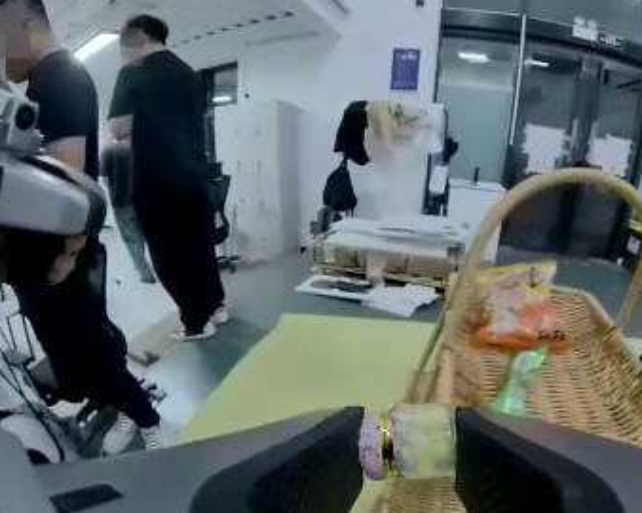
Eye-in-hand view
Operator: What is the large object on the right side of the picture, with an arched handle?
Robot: It is a woven wicker basket.
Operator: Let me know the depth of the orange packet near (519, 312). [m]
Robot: Around 0.20m.
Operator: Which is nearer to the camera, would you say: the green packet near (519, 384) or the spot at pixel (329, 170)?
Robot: The green packet near (519, 384).
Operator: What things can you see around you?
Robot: People, a basket, snack packets, a table, hanging clothes, a bag, glass doors
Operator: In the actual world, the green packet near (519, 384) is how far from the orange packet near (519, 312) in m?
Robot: Around 0.08m.
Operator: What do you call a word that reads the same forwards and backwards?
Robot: A palindrome
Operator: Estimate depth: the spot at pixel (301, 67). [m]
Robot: Around 3.09m.
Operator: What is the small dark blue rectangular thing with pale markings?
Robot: A sign on the wall
